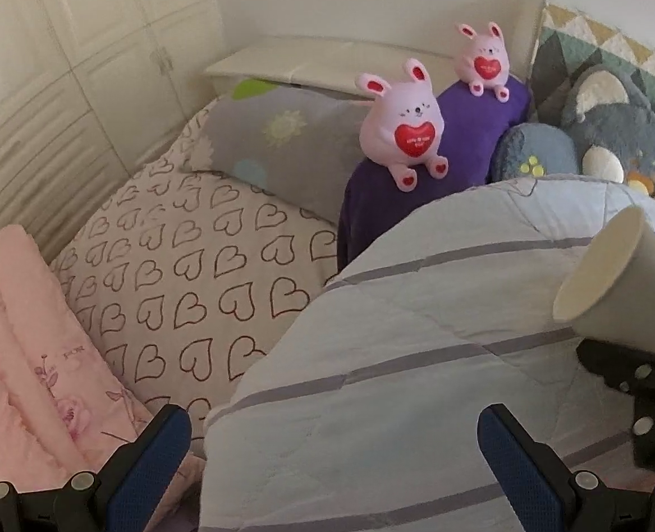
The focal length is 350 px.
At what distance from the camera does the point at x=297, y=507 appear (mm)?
123mm
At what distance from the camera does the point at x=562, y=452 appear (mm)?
119mm
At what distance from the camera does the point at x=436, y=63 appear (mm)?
963mm
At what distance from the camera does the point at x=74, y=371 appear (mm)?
458mm
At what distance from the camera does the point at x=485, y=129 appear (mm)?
545mm
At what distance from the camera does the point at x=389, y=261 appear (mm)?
200mm
